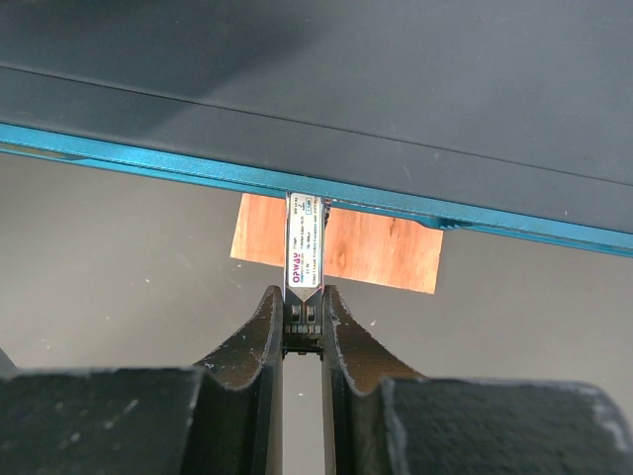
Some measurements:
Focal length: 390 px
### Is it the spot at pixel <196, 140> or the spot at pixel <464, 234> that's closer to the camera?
the spot at pixel <196, 140>

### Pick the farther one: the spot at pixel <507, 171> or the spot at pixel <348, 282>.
the spot at pixel <348, 282>

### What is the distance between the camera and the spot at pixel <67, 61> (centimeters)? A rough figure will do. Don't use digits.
eleven centimetres

